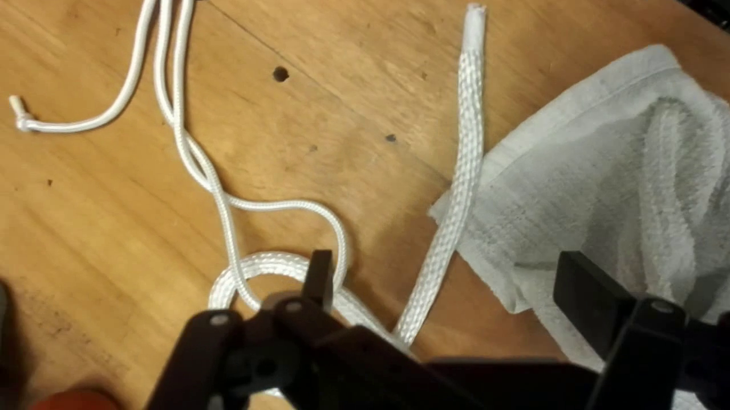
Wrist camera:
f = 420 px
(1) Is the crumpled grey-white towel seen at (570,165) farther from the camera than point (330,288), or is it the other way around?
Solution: Between the crumpled grey-white towel seen at (570,165) and point (330,288), the greater distance from the camera belongs to the crumpled grey-white towel seen at (570,165).
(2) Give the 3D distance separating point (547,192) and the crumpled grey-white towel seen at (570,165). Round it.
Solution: As the crow flies, point (547,192) to the crumpled grey-white towel seen at (570,165) is 0.02 metres.
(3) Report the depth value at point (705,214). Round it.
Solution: The camera sees point (705,214) at a depth of 0.22 metres.
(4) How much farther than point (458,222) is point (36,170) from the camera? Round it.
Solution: The depth of point (36,170) exceeds that of point (458,222) by 0.06 metres.
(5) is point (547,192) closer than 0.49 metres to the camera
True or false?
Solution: True
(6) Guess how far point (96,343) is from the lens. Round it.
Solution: The z-distance from the camera to point (96,343) is 0.29 metres.
